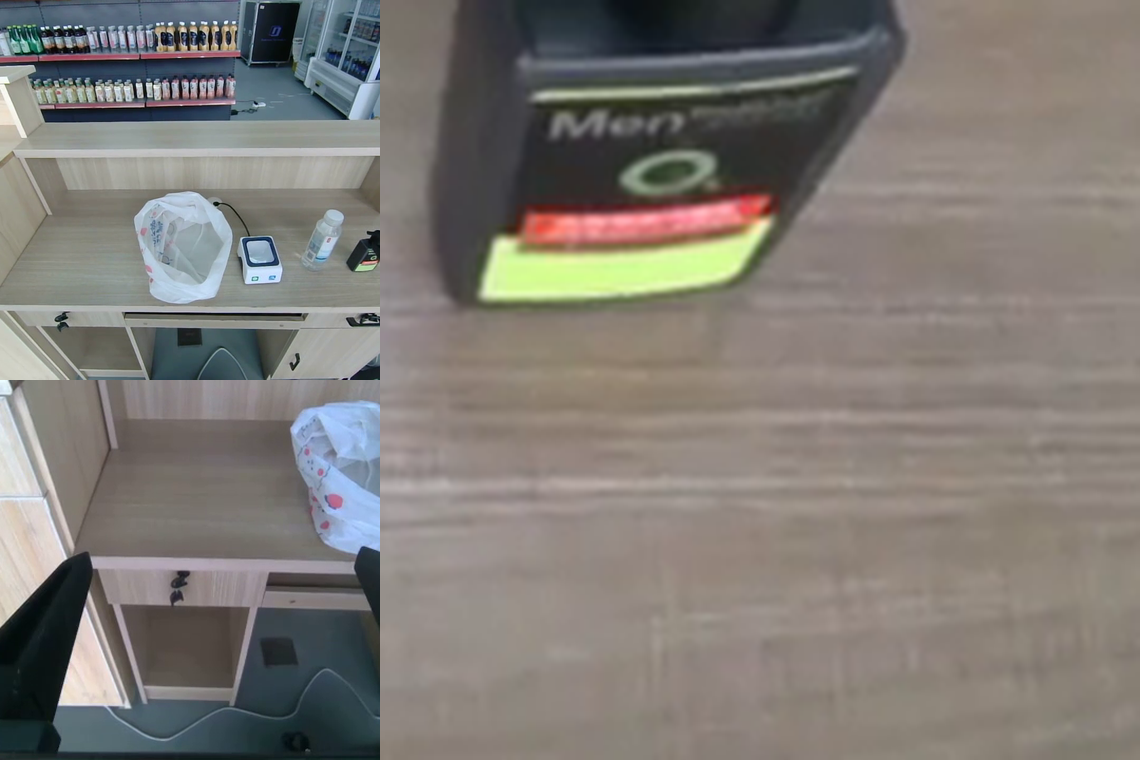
**Which is nearest the camera out of the surface at [582, 236] and the pump bottle @ [655, 12]?
A: the pump bottle @ [655, 12] B: the surface at [582, 236]**
A: the pump bottle @ [655, 12]

**Which is nearest the camera out of the surface at [835, 104] and the surface at [967, 626]?
A: the surface at [967, 626] B: the surface at [835, 104]**
B: the surface at [835, 104]

**I want to know how far the surface at [665, 450] is from the camera.
A: 32 cm B: 17 cm C: 9 cm**
A: 32 cm

**Tell me if the surface at [436, 718] is nearer to the camera than 20 cm.
A: No B: Yes**
A: No

**What's the distance from my viewpoint to the surface at [943, 742]?
A: 46 cm B: 21 cm C: 31 cm D: 68 cm**
C: 31 cm

**For this image, determine the depth of the surface at [587, 255].
A: 53 cm B: 16 cm C: 29 cm**
C: 29 cm

**For the log: distance between the pump bottle @ [655, 12] and the surface at [835, 104]?
A: 2 cm B: 4 cm**
B: 4 cm

